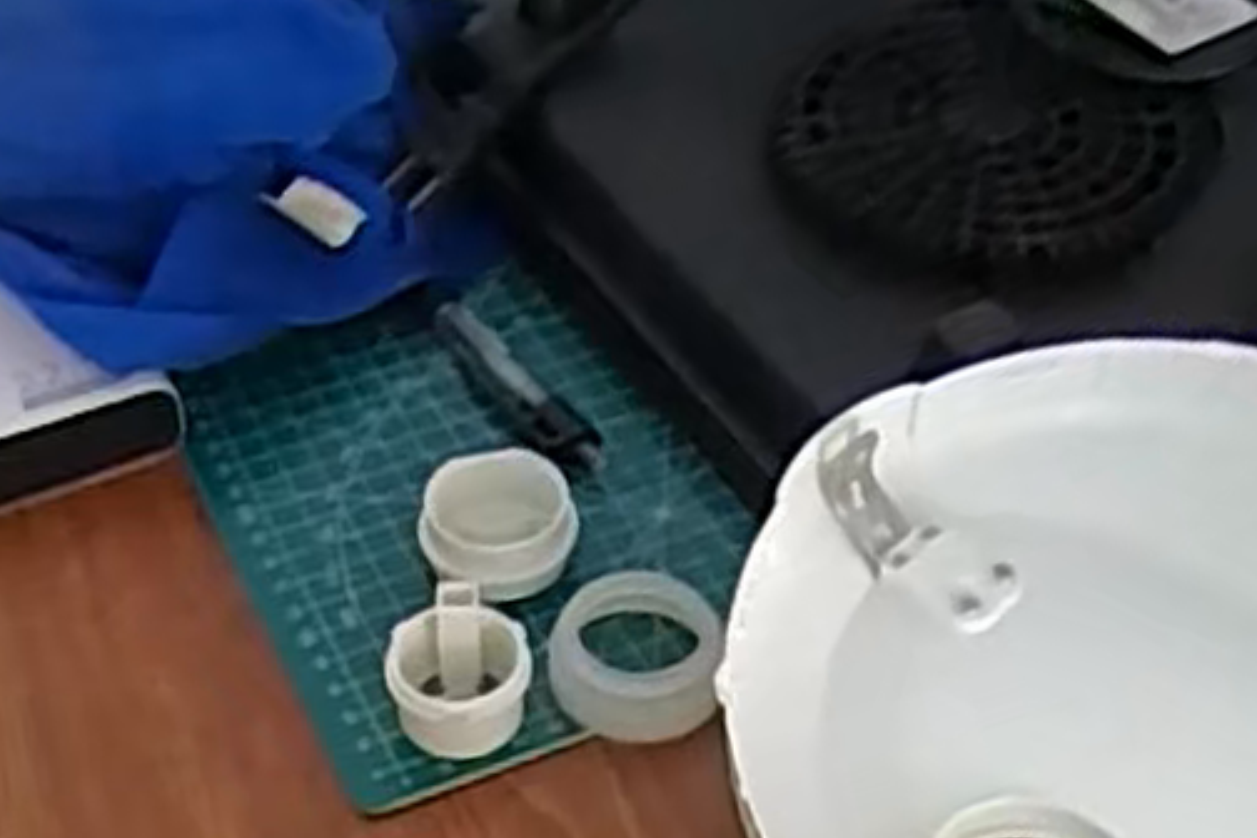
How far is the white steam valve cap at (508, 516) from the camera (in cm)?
48.9
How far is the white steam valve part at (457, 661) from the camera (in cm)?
45.5
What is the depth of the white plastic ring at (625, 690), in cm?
46.8
